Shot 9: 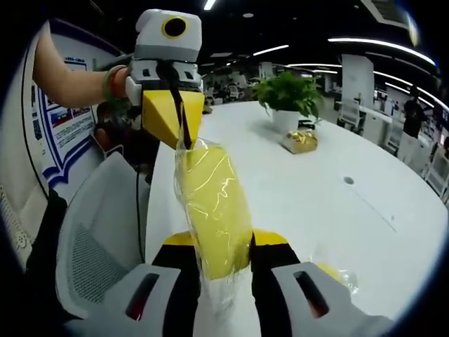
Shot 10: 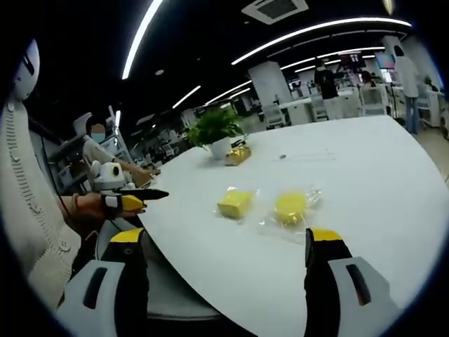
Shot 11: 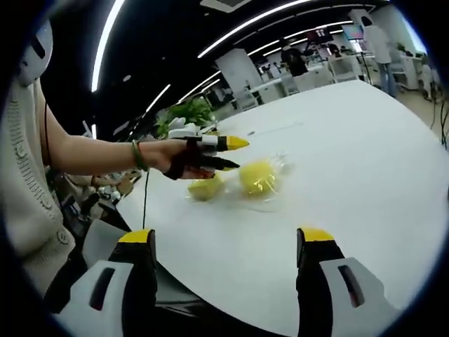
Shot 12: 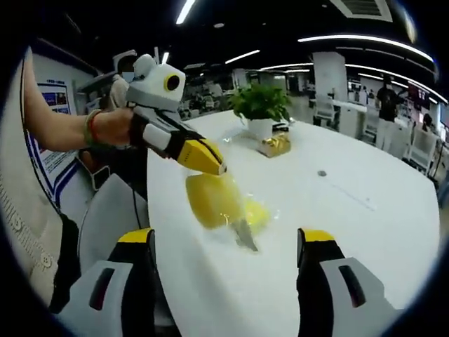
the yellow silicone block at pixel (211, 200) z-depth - 16.3 centimetres
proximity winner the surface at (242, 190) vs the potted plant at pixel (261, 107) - The surface at (242, 190)
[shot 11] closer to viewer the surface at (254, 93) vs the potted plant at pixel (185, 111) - The potted plant at pixel (185, 111)
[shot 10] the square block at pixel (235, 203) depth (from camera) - 39.4 centimetres
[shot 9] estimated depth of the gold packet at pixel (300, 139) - 51.9 centimetres
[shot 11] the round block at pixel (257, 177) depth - 30.4 centimetres
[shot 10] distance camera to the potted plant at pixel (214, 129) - 88.4 centimetres
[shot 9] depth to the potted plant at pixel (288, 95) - 58.1 centimetres
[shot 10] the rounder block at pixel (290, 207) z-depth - 29.7 centimetres
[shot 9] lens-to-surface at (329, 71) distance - 346.5 centimetres
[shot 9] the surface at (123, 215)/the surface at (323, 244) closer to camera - The surface at (323, 244)
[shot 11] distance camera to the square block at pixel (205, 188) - 39.1 centimetres
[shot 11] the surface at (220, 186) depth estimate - 42.5 centimetres
